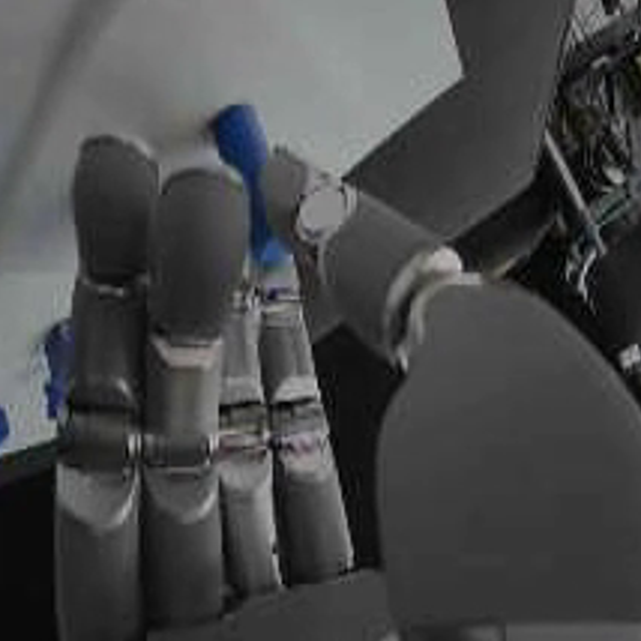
**Question:** From the camera, how far is point [217, 22]? [metres] No need to be exact.
**Answer:** 0.10 m.

**Question:** Find the depth of point [217, 67]. [metres] No need to be exact.
**Answer:** 0.11 m.

**Question:** Which is further off, point [369, 67] or point [19, 223]?
**Answer:** Point [369, 67].

**Question:** how far away is point [61, 223] from the camera in this shot
[metres] No need to be exact.
**Answer:** 0.12 m.

